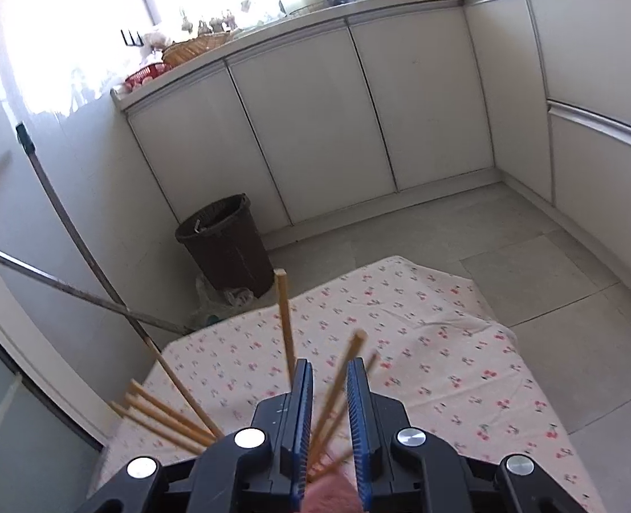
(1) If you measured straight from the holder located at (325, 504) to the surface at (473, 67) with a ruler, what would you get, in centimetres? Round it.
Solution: 127 centimetres.
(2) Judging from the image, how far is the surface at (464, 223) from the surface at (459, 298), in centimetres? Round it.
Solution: 67 centimetres.
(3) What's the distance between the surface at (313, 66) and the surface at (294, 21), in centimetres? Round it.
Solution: 17 centimetres.
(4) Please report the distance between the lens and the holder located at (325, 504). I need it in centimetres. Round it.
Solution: 24 centimetres.
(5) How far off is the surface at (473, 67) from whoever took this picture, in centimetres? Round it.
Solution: 100 centimetres.
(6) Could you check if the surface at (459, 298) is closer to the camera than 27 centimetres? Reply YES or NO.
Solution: NO.
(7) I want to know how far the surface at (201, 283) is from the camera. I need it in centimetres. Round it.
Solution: 110 centimetres.
